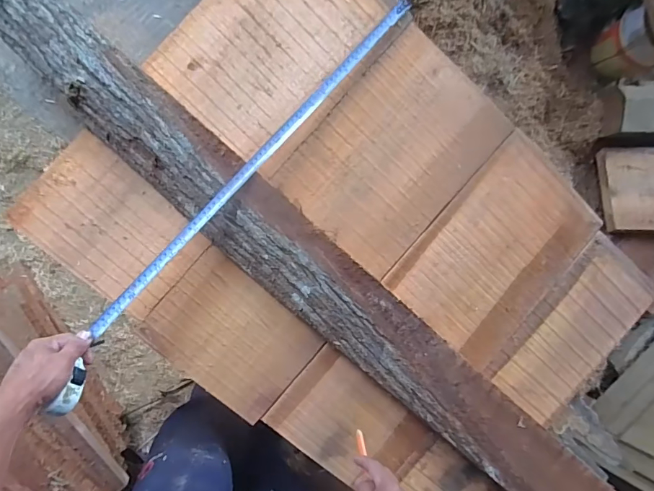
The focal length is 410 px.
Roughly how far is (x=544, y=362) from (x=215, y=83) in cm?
71.9

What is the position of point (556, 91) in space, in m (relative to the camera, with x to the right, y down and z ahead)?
(0.606, -0.407, 1.191)

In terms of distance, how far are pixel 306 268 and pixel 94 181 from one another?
0.34 metres

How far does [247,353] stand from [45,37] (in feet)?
1.73

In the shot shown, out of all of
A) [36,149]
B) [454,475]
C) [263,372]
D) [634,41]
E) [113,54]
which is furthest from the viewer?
[634,41]

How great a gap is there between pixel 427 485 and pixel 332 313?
1.178 feet

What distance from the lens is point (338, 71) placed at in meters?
0.64

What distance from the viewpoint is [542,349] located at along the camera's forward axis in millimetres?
754

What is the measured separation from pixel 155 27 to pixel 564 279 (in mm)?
790

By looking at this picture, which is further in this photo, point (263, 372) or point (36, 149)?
point (36, 149)

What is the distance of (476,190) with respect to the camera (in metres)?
0.72

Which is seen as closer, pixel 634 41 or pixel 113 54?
pixel 113 54

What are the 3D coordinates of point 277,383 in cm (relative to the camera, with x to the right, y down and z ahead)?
(-8.2, 22.4, 65.5)

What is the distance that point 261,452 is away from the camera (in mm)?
791

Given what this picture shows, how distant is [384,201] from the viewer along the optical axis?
68.4 cm

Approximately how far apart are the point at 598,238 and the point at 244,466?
752mm

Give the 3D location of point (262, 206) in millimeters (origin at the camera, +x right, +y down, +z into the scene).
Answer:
(-97, -57, 605)

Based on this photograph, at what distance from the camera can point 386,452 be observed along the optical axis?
2.298 ft

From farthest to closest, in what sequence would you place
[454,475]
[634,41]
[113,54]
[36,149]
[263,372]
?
1. [634,41]
2. [36,149]
3. [454,475]
4. [263,372]
5. [113,54]

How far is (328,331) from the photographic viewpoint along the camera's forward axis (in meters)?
0.65

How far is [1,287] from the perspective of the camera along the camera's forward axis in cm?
95.7

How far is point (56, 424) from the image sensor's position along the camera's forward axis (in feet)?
2.92

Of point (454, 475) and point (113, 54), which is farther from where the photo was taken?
point (454, 475)
